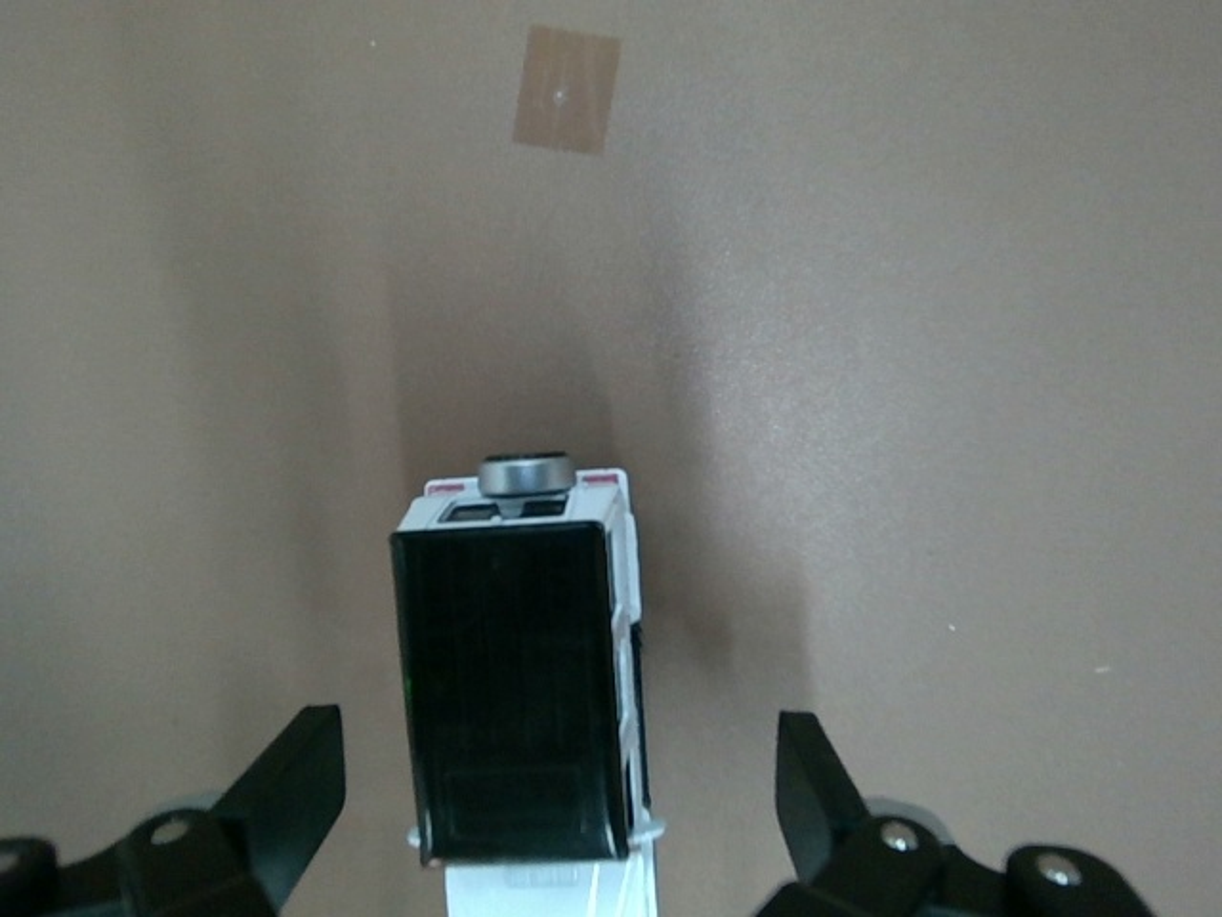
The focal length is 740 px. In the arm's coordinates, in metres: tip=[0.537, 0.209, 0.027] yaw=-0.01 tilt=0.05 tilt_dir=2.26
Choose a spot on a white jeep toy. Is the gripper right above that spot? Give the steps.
White jeep toy: pixel (520, 690)
Going straight down, the gripper lands at: (567, 730)
Offset right in the picture ≈ -0.006 m
Offset up in the picture ≈ 0.018 m
Picture right, in the arm's axes = (cos(yaw), sin(yaw)) = (cos(-0.01), sin(-0.01)) = (1.000, -0.010)
Picture up, in the arm's axes = (-sin(yaw), cos(yaw)) = (0.010, 1.000)
Move = offset right × picture right + offset up × picture up = -0.006 × (1.000, -0.010) + 0.018 × (0.010, 1.000) = (-0.006, 0.018) m
Target = tip + move = (0.537, 0.209) + (-0.006, 0.018) = (0.531, 0.227) m
Length of the move = √((-0.006)² + 0.018²) = 0.019 m
Lined up (within 0.02 m)? 0.019 < 0.02, so yes
